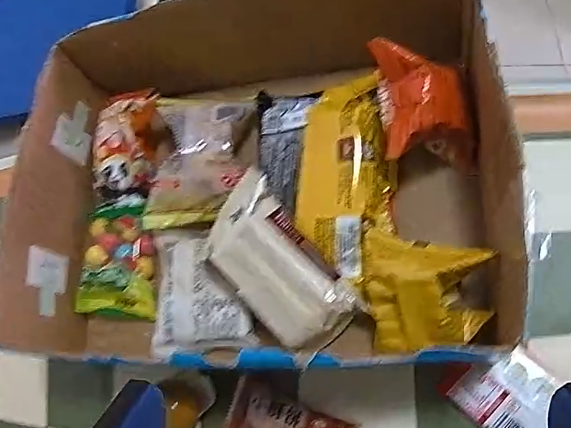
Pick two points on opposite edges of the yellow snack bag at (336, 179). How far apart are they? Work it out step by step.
True size ≈ 6.2 cm
Endpoints: (299, 179), (393, 179)
Apparent size = 393 − 299 = 94 px
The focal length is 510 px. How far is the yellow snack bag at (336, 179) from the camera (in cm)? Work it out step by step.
Distance from the camera = focal length × true size / apparent size = 510 × 6.2 / 94 = 33.6 cm
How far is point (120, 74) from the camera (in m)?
0.38
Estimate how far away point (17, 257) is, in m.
0.30
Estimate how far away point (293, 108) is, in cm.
35.8
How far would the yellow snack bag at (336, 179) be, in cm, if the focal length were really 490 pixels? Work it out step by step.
Distance from the camera = focal length × true size / apparent size = 490 × 6.2 / 94 = 32.3 cm
